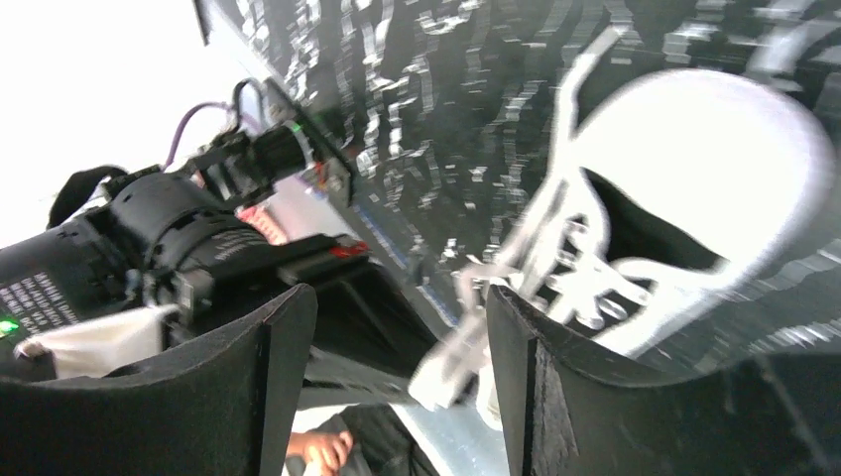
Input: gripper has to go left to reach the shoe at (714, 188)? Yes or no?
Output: No.
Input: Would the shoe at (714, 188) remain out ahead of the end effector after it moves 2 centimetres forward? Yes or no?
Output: Yes.
